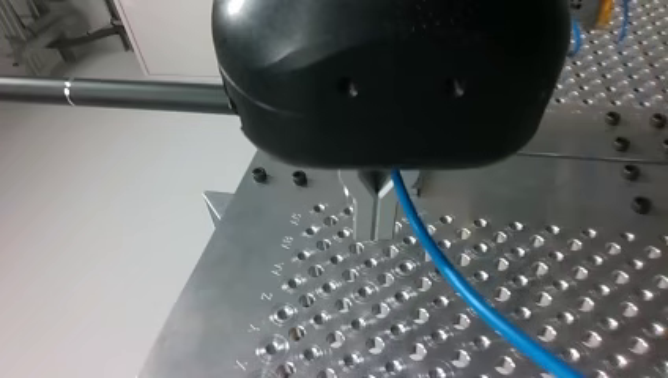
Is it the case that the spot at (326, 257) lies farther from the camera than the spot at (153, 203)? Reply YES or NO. NO
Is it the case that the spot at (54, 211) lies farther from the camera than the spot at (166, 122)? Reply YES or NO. NO
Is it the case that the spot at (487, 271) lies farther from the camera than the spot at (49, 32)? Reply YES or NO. NO
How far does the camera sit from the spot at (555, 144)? 0.34 metres
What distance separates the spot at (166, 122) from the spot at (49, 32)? 0.68 metres
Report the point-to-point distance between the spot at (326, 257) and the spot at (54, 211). 1.43 metres
